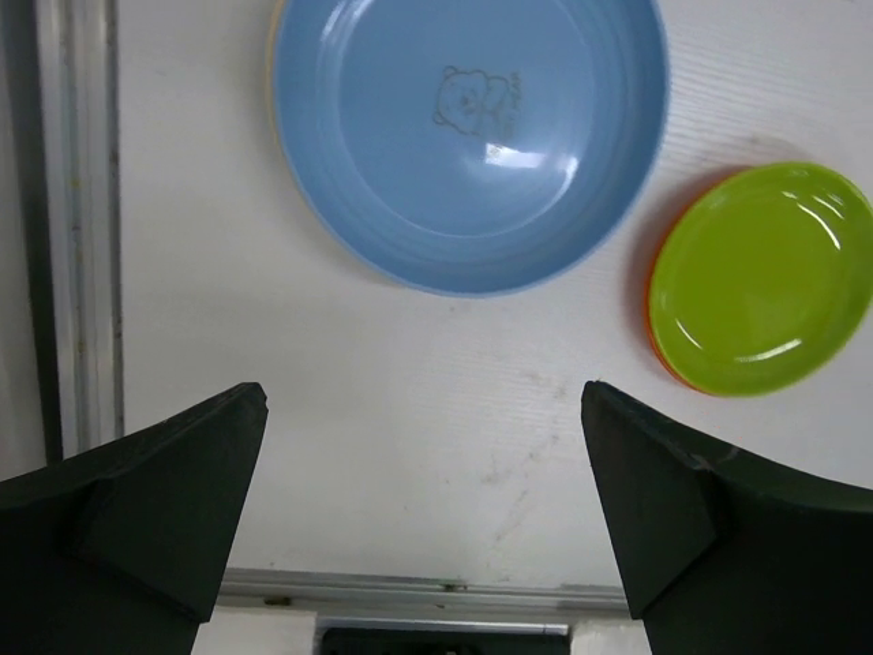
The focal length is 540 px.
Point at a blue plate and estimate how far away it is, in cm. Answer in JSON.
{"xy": [471, 142], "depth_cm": 28.9}
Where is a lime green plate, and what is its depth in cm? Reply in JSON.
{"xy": [761, 283], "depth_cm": 34.2}
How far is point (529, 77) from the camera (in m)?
0.284
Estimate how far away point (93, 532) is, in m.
0.078
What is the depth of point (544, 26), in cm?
27.7
